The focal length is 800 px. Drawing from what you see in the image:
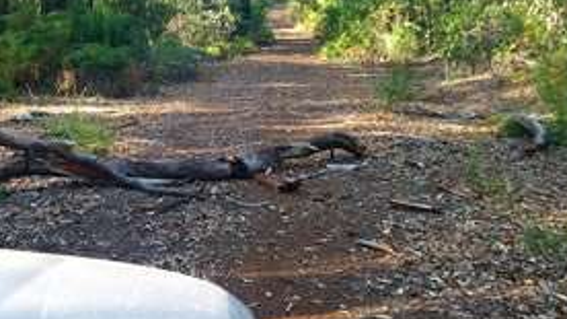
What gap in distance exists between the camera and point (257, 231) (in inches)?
249

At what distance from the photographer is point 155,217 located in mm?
6615

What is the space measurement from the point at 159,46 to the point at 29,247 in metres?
12.4

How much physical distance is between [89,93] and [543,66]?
7.94 m

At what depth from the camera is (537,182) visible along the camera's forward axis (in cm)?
800

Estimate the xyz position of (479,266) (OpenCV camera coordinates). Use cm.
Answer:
(135, 73, 563)

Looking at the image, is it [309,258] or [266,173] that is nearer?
[309,258]

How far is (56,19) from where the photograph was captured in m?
14.5

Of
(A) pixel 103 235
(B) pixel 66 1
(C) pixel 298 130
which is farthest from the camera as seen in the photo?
(B) pixel 66 1

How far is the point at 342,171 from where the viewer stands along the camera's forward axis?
8263 millimetres

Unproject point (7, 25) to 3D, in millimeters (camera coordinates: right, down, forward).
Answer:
(-5216, -2517, 14663)

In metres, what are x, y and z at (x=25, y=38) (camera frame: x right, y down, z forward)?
(-4.59, -2.15, 13.85)

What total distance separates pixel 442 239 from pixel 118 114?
7.29 meters

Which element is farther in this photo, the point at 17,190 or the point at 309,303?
the point at 17,190

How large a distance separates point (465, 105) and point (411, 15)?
834 centimetres

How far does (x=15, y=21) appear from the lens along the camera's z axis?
47.7 ft

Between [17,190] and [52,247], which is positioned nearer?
[52,247]

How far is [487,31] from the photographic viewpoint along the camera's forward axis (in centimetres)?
1726

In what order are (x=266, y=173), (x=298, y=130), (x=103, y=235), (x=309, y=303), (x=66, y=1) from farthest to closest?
1. (x=66, y=1)
2. (x=298, y=130)
3. (x=266, y=173)
4. (x=103, y=235)
5. (x=309, y=303)

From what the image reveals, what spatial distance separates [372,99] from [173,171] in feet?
24.9

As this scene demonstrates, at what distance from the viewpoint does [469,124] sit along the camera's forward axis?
1171 cm

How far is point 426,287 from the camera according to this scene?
209 inches

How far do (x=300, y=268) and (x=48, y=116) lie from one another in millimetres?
6432
